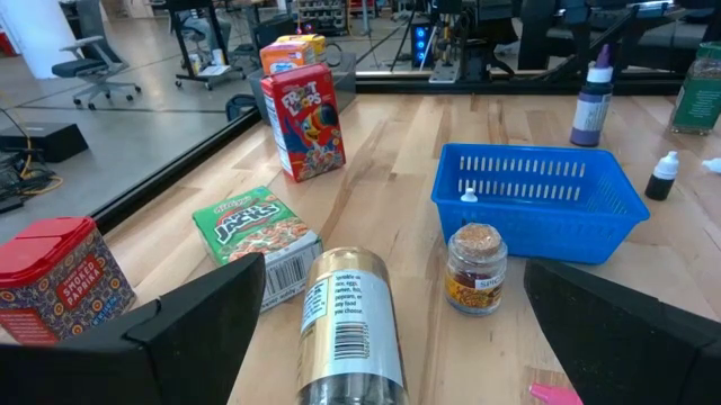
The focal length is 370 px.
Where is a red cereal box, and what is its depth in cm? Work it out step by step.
Position in the image: (301, 122)
Opposite edges: (292, 67), (321, 173)
Size in the image = √((321 - 292)² + (173 - 67)²) = 110 px
Actual size ≈ 14.6 cm
Depth = focal length · actual size / size in the image = 370 · 14.6 / 110 = 49.1 cm
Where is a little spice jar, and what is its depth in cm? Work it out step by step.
Position in the image: (475, 270)
Opposite edges: (472, 313), (479, 224)
Size in the image = √((479 - 472)² + (313 - 224)²) = 89 px
Actual size ≈ 7.2 cm
Depth = focal length · actual size / size in the image = 370 · 7.2 / 89 = 29.9 cm
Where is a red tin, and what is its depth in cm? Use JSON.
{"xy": [56, 280], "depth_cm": 25.3}
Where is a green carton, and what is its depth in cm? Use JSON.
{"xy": [258, 225], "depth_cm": 35.4}
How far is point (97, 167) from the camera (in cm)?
267.8
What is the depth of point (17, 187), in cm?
259.1
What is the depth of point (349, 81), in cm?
77.5
